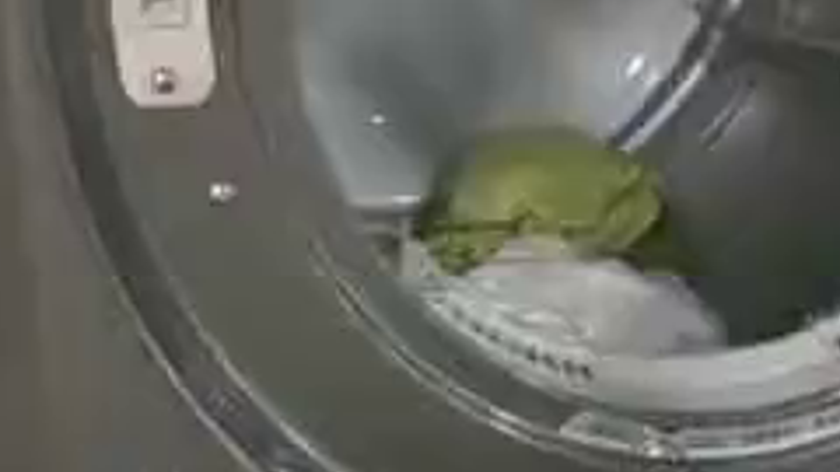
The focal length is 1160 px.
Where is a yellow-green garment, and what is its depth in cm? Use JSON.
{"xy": [540, 183], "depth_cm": 12.4}
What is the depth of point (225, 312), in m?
0.050
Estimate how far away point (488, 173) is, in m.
0.126
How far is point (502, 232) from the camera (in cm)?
12.1
